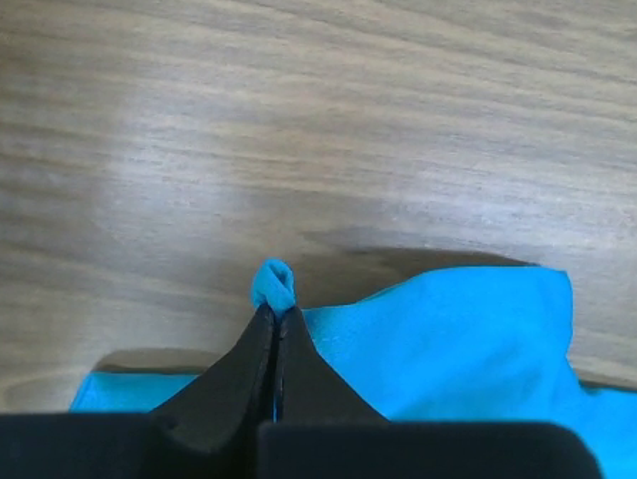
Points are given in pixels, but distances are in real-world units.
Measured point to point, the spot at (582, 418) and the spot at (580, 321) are 1.5 inches apart.
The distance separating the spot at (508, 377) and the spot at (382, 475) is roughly 7.6 inches.
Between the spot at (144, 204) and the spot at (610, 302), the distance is 7.2 inches.
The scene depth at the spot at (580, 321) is 8.7 inches.
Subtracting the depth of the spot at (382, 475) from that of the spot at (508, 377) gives 6.9 inches.
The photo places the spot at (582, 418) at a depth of 8.6 inches.
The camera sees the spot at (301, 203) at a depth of 8.1 inches.
